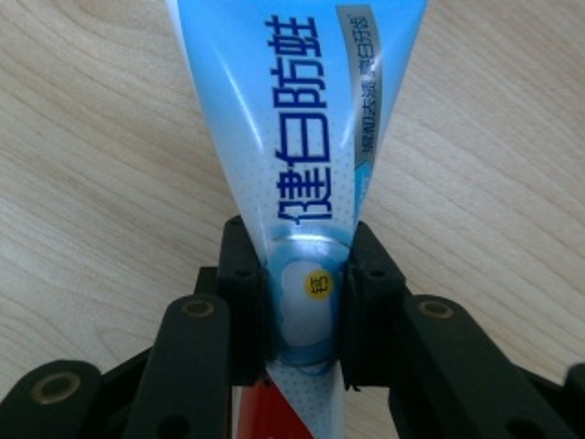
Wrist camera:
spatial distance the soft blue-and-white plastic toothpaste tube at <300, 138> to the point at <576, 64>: 0.110 meters
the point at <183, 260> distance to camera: 0.135 meters
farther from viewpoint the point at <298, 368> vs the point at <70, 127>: the point at <70, 127>
